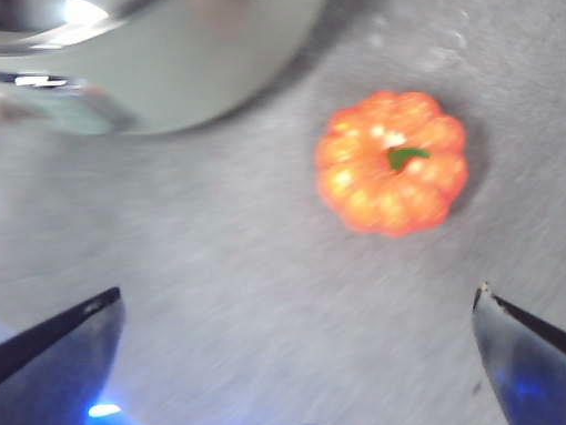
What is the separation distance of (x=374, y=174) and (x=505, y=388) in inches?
6.30

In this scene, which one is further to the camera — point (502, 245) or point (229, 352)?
point (229, 352)

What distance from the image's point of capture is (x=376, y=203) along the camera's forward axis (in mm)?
262

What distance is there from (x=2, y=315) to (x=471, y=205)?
1.079ft

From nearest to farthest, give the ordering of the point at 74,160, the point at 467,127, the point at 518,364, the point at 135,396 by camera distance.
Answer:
the point at 518,364, the point at 467,127, the point at 135,396, the point at 74,160

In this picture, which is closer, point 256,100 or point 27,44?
point 27,44

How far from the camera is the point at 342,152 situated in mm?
267

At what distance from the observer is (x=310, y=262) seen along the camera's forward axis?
1.034 ft

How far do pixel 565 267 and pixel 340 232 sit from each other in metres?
0.128

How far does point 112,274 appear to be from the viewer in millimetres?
350

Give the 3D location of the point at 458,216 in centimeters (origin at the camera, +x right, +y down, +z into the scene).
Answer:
(10.5, 0.3, 29.5)

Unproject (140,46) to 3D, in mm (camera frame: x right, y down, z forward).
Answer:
(-66, -77, 233)

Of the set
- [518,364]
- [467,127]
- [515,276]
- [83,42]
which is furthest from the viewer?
[467,127]

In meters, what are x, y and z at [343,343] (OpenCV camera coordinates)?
(0.036, 0.079, 0.301)

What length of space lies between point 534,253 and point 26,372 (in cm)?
26.8

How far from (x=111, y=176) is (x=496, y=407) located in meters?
0.289

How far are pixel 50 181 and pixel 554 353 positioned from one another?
1.188 ft

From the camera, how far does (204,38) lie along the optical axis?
0.811ft

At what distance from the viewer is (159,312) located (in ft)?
1.103

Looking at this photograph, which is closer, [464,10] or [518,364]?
[518,364]

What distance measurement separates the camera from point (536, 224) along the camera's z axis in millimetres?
283

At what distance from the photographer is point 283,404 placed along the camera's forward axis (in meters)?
0.305

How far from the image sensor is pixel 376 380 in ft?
0.961
